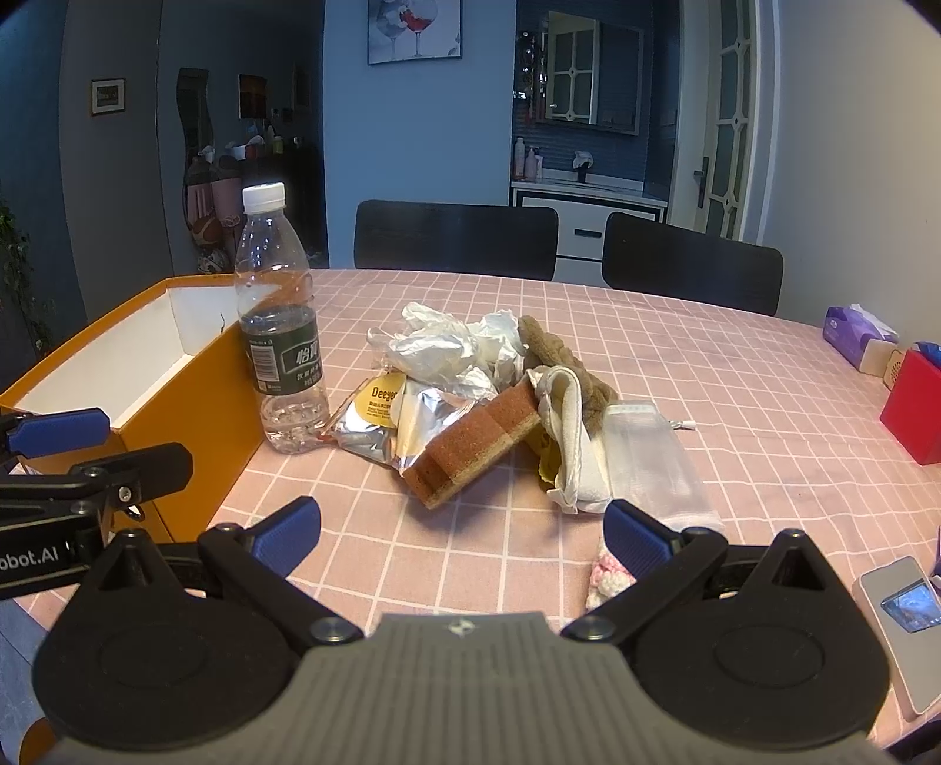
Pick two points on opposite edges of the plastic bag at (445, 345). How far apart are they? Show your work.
Actual size ≈ 6.7 cm
Opposite edges: (441, 389), (448, 314)
Size in pixels = √((448 - 441)² + (389 - 314)²) = 75 px
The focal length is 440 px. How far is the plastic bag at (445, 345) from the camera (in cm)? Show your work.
Distance from the camera = focal length · actual size / size in pixels = 440 · 6.7 / 75 = 39.3 cm
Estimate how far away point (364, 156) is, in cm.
185.3
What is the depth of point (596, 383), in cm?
39.2
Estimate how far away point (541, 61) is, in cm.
186.8
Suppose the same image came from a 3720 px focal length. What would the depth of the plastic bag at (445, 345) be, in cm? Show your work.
Distance from the camera = focal length · actual size / size in pixels = 3720 · 6.7 / 75 = 332.3 cm
